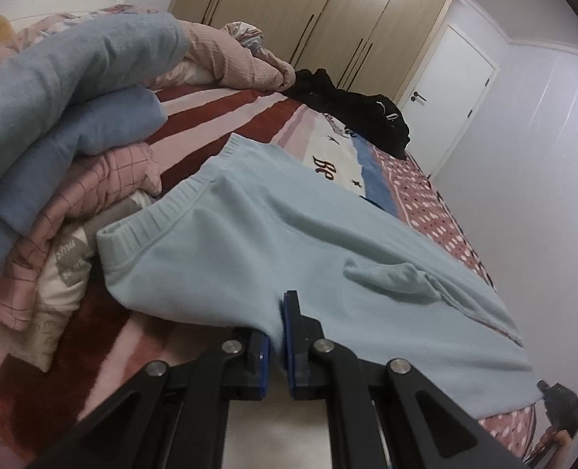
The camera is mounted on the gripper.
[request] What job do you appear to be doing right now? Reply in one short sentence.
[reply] I seem to be handling a piece of clothing on a bed, probably to fold it.
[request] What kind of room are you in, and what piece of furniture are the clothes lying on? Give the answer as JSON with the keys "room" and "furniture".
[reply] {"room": "bedroom", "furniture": "bed"}
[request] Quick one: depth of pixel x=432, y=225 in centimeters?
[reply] around 51.1 centimeters
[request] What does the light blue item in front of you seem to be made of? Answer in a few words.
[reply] Soft knitted fabric
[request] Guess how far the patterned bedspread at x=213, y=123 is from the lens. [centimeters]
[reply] around 45.0 centimeters
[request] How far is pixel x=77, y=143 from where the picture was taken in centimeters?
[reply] around 9.7 centimeters
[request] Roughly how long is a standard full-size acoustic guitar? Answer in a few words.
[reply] About 1 metre
